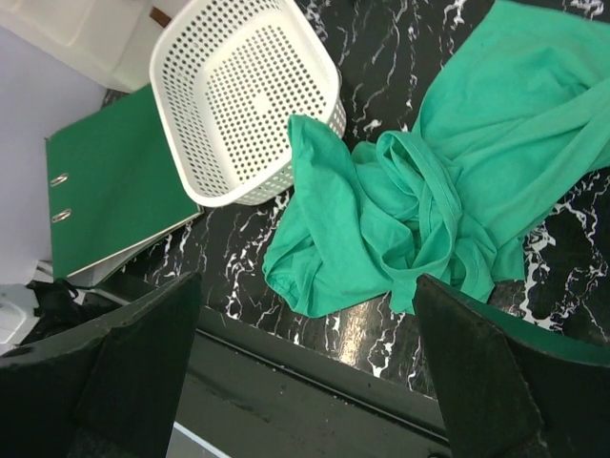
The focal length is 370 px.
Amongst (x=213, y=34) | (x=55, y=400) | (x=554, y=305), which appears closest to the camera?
(x=55, y=400)

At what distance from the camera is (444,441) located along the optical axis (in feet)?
1.17

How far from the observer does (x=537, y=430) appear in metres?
0.07

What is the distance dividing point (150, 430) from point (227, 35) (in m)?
0.65

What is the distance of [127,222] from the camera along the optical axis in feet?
1.98

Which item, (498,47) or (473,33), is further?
(473,33)

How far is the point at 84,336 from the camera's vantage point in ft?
0.28

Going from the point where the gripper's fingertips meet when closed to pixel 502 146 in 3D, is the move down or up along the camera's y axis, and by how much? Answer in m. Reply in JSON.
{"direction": "up", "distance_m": 0.098}

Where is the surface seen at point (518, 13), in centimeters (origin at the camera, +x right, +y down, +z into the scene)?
(22.9, -24.0, 40.4)

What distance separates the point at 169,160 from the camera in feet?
2.02

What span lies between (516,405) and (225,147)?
0.56m

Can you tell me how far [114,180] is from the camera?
63.8 cm

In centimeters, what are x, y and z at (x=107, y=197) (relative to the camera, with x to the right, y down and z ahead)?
(-34.3, -6.1, 63.1)

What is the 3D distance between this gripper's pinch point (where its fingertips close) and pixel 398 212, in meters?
0.24

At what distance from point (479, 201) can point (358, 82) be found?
24.6cm

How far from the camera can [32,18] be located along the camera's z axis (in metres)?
0.55

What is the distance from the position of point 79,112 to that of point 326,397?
77.0 centimetres

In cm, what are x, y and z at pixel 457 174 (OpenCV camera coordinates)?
(14.0, -5.6, 35.2)

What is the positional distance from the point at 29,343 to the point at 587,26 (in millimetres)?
731

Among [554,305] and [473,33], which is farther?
[473,33]

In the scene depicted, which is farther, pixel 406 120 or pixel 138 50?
pixel 138 50

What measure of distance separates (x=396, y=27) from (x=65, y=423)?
21.30 inches

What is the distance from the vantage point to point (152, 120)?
0.66m

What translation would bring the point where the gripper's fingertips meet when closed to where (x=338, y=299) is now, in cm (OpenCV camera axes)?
(3.6, 5.6, 27.8)

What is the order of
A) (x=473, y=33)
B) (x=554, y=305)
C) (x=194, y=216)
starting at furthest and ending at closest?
(x=194, y=216) > (x=473, y=33) > (x=554, y=305)

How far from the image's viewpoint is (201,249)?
0.56 m

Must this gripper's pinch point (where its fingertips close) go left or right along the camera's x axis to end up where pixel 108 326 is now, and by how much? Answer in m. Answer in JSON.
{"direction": "left", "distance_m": 0.048}
